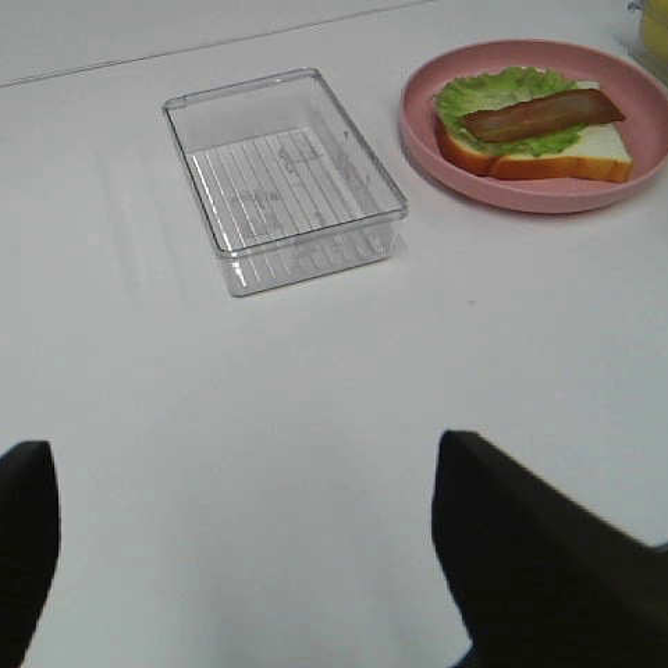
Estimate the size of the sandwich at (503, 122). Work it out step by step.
True size ≈ 13.3 cm
Edges: (437, 121), (615, 125)
Apparent size = sqrt((615 - 437)^2 + (125 - 121)^2) = 178 px
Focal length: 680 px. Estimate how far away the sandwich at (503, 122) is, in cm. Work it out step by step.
Depth = focal length * true size / apparent size = 680 * 13.3 / 178 = 50.8 cm
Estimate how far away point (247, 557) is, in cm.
35.9
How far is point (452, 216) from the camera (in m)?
0.517
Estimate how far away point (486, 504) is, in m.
0.099
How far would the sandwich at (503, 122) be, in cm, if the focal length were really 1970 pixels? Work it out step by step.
Depth = focal length * true size / apparent size = 1970 * 13.3 / 178 = 147.2 cm
